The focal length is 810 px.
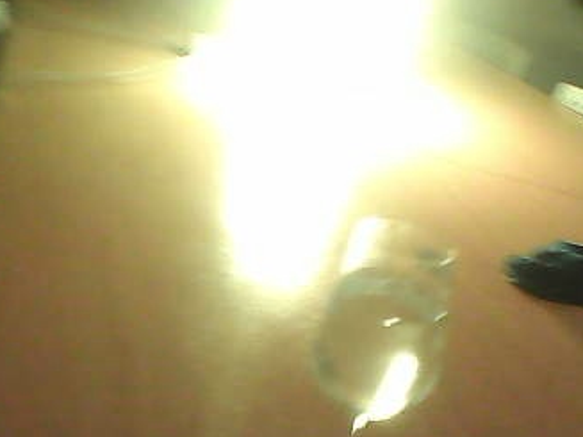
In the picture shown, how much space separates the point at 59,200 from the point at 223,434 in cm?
42.5

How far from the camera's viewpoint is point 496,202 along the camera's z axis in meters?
1.262

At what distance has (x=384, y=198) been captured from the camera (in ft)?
3.829

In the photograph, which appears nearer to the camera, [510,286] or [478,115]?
[510,286]

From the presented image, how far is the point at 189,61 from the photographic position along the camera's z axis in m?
1.640

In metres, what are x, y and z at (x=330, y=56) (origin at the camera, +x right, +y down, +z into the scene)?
(0.096, -0.400, 1.967)

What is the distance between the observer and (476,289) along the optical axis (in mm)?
955

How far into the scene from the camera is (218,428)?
2.092 ft

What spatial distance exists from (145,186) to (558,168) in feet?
2.757

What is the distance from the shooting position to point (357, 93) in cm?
172.8

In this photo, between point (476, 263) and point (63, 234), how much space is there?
50.2 cm

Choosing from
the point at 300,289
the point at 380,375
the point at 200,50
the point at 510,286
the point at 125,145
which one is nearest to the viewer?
the point at 380,375

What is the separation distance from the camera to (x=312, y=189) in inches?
45.09

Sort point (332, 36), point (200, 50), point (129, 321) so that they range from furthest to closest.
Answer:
point (332, 36)
point (200, 50)
point (129, 321)

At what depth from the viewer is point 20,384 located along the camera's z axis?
2.107ft

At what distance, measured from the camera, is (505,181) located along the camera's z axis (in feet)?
4.500

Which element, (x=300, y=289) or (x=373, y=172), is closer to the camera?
(x=300, y=289)

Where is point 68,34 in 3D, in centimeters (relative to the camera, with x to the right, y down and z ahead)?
(-44.0, -36.3, 160.0)

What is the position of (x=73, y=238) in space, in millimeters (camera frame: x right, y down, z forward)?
(-229, 20, 874)

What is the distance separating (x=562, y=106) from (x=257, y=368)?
158.4cm

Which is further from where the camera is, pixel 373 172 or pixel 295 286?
pixel 373 172

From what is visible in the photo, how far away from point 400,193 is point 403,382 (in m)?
0.761

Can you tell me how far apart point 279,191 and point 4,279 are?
0.429 m
